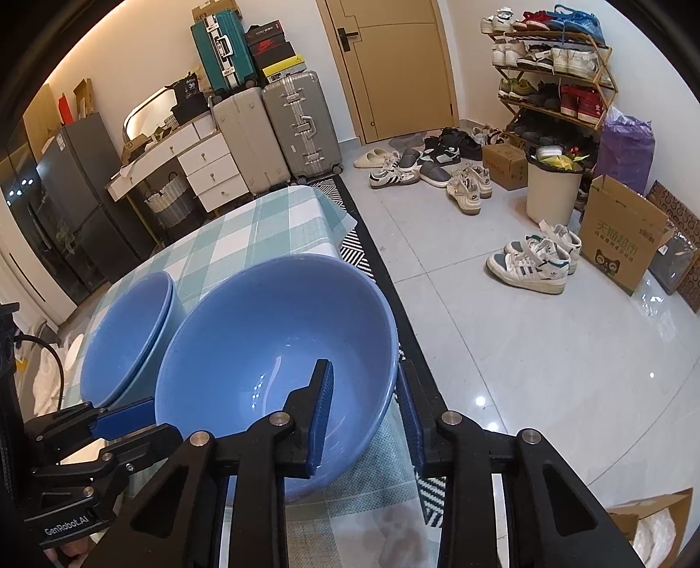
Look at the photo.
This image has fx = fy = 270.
<question>When you look at this picture and think about how far things are from the camera, which would you say is nearer, the spot at <385, 80> or the bin at pixel <551, 192>?
a) the bin at pixel <551, 192>
b) the spot at <385, 80></question>
<answer>a)</answer>
<question>Measured from the camera, is the spot at <471, 85> farther than the spot at <415, 234>?
a) Yes
b) No</question>
<answer>a)</answer>
<question>distance from camera to the spot at <515, 393>?
a) 64.1 cm
b) 110.9 cm</question>
<answer>a)</answer>
<question>Find which of the spot at <421, 293> and the spot at <335, 110> lies farther from the camera.
a) the spot at <421, 293>
b) the spot at <335, 110></question>
<answer>b)</answer>
<question>Find the distance between the spot at <415, 234> and the bin at pixel <551, 192>.
a) 66.8 cm
b) 34.0 cm
c) 17.3 cm
d) 8.8 cm</question>
<answer>a)</answer>
<question>Camera distance of the spot at <577, 209>?
a) 101.3 cm
b) 52.6 cm
c) 27.4 cm
d) 194.8 cm</question>
<answer>a)</answer>
<question>Using depth, how far is the spot at <515, 393> from the spot at <385, 80>?
a) 878.0 cm
b) 248.5 cm
c) 467.1 cm
d) 1650.4 cm</question>
<answer>b)</answer>
